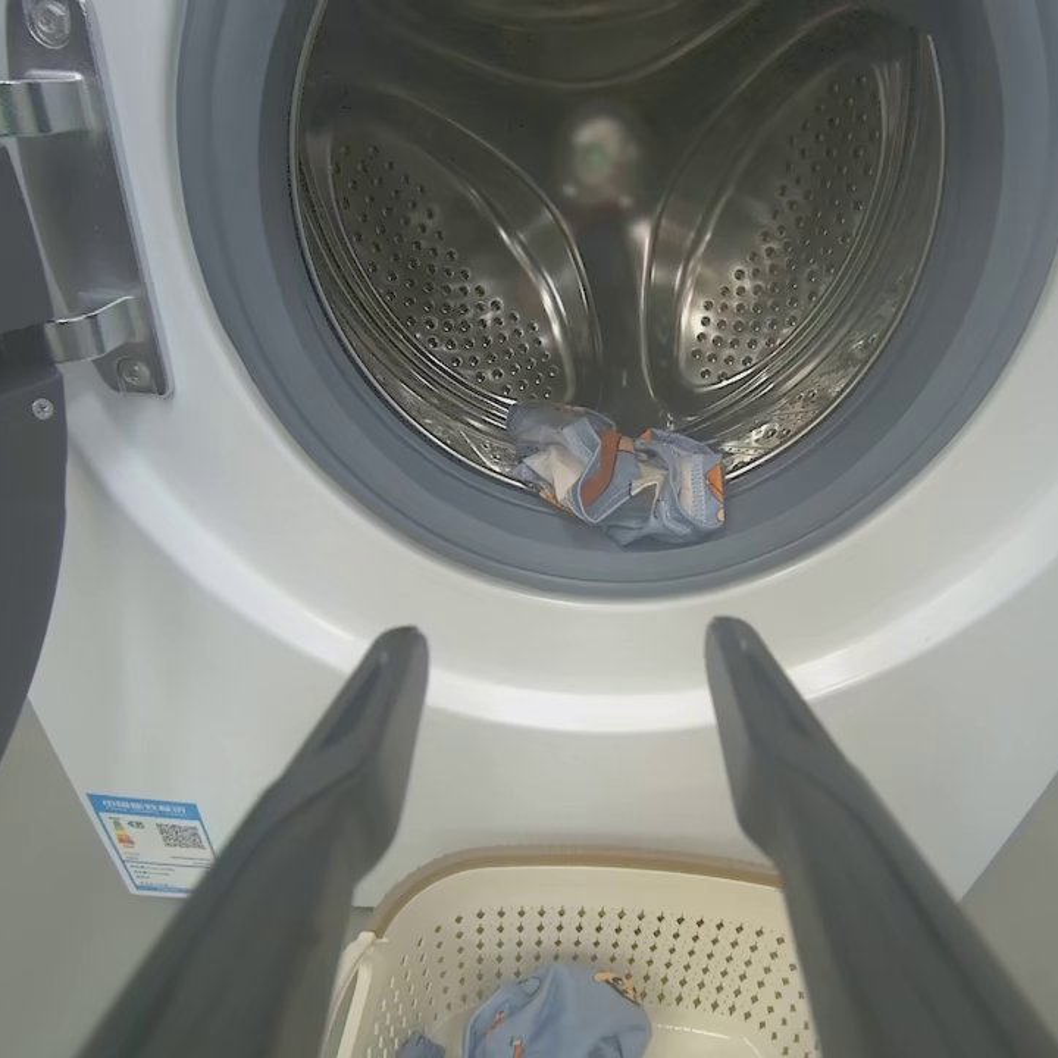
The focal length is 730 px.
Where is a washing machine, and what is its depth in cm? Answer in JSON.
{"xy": [132, 274], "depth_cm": 25.7}
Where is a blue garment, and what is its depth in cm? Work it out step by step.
Pixel: (635, 482)
Endpoints: (520, 454), (723, 509)
Size in the image = sqrt((723 - 520)^2 + (509 - 454)^2) = 210 px
Physical size: about 10.0 cm
Depth = focal length * physical size / size in the image = 730 * 10.0 / 210 = 34.8 cm
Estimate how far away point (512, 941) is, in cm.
43.9
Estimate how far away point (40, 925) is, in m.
0.47
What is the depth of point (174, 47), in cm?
22.3
